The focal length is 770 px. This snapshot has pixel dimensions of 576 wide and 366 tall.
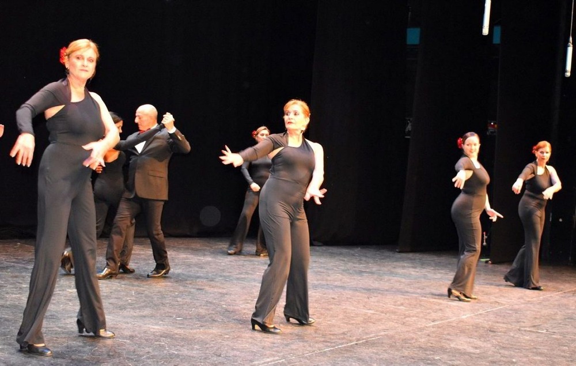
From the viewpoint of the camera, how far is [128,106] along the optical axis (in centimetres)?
997

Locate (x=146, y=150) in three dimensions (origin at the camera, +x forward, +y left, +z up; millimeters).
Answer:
(6848, 1269, 294)

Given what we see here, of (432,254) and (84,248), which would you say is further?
(432,254)

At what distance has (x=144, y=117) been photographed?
6.68 m

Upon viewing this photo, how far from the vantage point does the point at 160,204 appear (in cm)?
693

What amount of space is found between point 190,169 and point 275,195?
5850 mm

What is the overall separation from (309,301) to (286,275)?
1.33 meters

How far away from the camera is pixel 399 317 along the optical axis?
5.74 metres

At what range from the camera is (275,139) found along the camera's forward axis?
503 cm

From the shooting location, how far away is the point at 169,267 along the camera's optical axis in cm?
714

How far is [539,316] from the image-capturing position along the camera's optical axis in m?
6.18

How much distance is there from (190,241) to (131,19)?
2.99 meters

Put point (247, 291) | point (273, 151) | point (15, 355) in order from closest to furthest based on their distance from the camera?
point (15, 355), point (273, 151), point (247, 291)

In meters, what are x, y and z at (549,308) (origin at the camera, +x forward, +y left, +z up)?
(6.61, -2.26, -1.08)

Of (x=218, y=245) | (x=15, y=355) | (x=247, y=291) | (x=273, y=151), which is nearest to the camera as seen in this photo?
(x=15, y=355)

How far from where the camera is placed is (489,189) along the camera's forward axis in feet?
36.8

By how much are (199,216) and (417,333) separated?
611 centimetres

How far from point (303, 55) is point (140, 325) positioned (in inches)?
285

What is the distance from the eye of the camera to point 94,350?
4113 mm

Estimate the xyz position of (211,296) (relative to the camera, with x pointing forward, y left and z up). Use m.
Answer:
(6.14, 0.61, -0.91)

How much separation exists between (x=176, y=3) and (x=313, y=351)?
691 centimetres

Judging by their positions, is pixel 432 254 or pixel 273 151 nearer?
pixel 273 151

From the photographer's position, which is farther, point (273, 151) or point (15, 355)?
point (273, 151)
